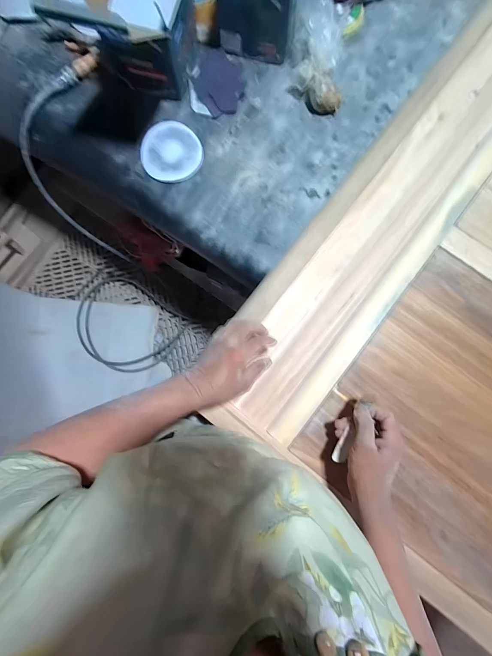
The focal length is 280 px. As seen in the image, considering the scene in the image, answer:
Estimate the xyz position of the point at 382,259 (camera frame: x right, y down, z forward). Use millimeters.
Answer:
(230, -115, 476)

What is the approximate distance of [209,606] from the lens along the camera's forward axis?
140mm

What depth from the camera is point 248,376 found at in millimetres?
373

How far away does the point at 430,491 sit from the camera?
0.425m

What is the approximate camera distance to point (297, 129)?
54.1 cm

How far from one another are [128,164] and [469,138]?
2.053 ft

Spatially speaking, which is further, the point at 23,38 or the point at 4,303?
the point at 4,303

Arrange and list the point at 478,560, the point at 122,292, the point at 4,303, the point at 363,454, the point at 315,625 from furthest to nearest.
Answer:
the point at 122,292
the point at 4,303
the point at 478,560
the point at 363,454
the point at 315,625

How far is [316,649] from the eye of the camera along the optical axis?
155 millimetres

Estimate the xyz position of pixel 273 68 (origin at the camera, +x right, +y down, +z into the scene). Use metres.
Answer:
(0.054, -0.509, 0.555)

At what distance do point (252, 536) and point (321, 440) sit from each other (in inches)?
11.22

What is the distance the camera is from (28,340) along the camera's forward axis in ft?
3.568

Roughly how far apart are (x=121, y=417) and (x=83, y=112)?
617 mm

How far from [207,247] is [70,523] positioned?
0.479m

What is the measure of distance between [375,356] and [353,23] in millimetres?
654

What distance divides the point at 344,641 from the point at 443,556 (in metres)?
0.375

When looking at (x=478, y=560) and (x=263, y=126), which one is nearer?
(x=478, y=560)

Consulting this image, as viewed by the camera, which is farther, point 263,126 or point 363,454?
point 263,126

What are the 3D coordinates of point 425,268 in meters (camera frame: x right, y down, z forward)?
(0.292, -0.097, 0.459)

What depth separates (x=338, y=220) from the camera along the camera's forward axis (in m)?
0.488

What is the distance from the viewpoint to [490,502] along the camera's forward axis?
0.418 m

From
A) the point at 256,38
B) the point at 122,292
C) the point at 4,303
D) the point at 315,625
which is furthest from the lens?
the point at 122,292

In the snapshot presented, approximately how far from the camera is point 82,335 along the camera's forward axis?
3.852 feet
